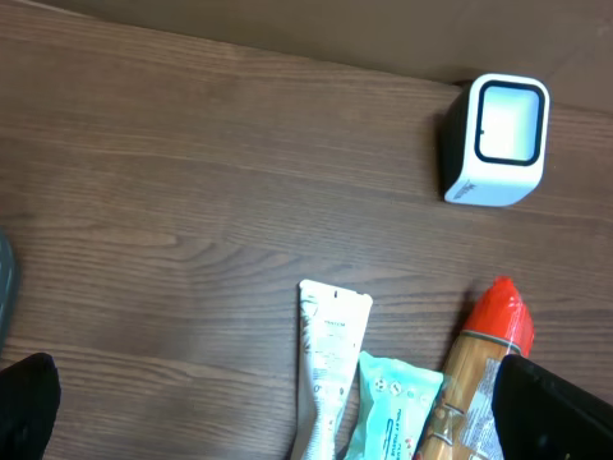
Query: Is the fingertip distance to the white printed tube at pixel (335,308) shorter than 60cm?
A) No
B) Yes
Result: B)
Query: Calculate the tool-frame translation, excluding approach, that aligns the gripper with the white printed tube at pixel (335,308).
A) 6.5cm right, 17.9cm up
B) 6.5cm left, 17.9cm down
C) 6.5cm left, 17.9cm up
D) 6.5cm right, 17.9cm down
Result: D)
